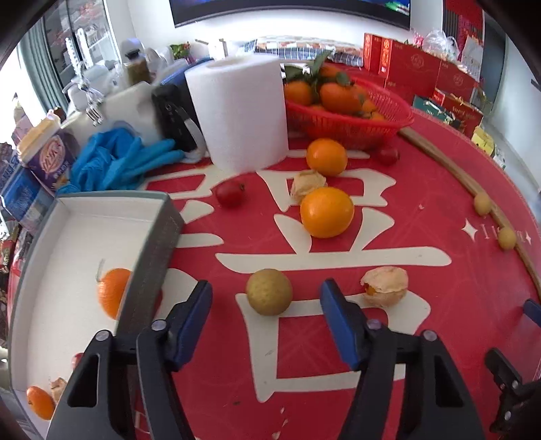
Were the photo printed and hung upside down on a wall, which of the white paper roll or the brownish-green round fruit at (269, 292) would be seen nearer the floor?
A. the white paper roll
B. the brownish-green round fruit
A. the white paper roll
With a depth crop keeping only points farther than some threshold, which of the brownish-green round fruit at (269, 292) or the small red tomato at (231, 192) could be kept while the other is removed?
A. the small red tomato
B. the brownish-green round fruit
A. the small red tomato
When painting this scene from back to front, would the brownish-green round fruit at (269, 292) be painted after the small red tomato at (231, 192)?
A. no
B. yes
B. yes
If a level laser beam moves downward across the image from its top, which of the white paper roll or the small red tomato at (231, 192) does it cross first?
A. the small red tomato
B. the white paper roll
B. the white paper roll
